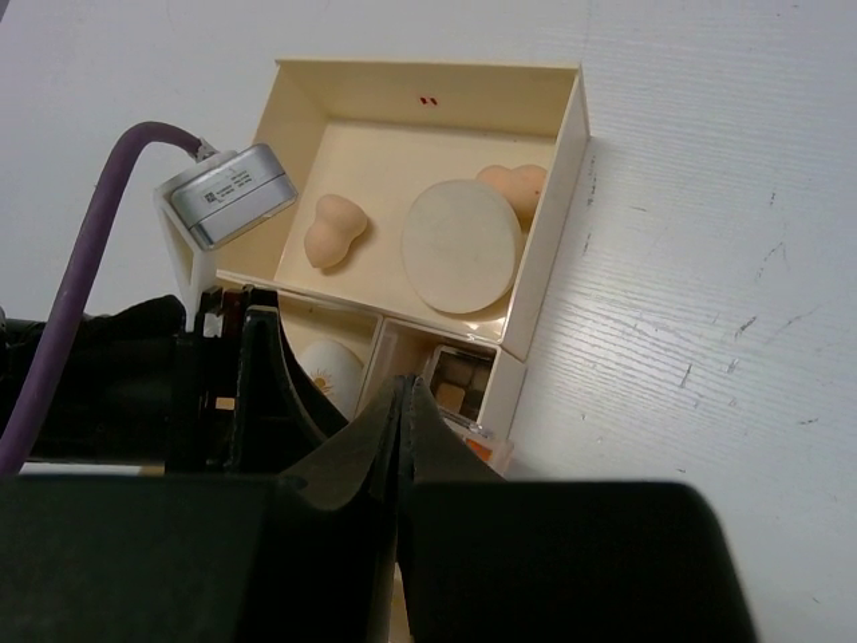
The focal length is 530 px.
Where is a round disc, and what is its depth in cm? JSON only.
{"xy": [462, 240], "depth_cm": 33.9}
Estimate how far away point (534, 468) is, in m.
0.329
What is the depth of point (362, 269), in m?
0.399
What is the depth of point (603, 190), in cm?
34.8
